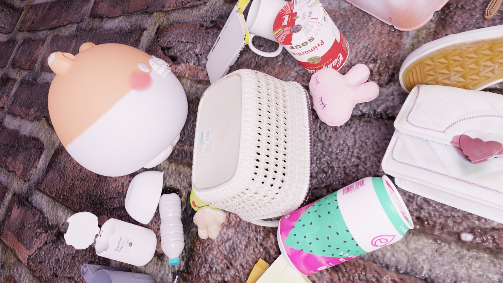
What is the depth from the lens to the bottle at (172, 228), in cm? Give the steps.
Opposite edges: (170, 193), (174, 264)
Real size across the line of sight ≈ 14.0 cm
Size in the image = √((174 − 170)² + (264 − 193)²) = 71 px
Focal length ≈ 360 px
Depth = focal length × real size / size in the image = 360 × 14.0 / 71 = 71.0 cm
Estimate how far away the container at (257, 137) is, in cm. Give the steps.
Opposite edges: (250, 69), (250, 222)
Real size across the line of sight ≈ 25.3 cm
Size in the image = 222 − 69 = 153 px
Depth = focal length × real size / size in the image = 360 × 25.3 / 153 = 59.5 cm
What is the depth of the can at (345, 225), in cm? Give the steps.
Opposite edges: (282, 253), (402, 198)
Real size across the line of sight ≈ 17.9 cm
Size in the image = √((402 − 282)² + (253 − 198)²) = 132 px
Depth = focal length × real size / size in the image = 360 × 17.9 / 132 = 48.8 cm
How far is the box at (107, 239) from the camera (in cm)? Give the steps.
Opposite edges: (66, 221), (156, 247)
Real size across the line of sight ≈ 18.4 cm
Size in the image = √((156 − 66)² + (247 − 221)²) = 94 px
Depth = focal length × real size / size in the image = 360 × 18.4 / 94 = 70.5 cm
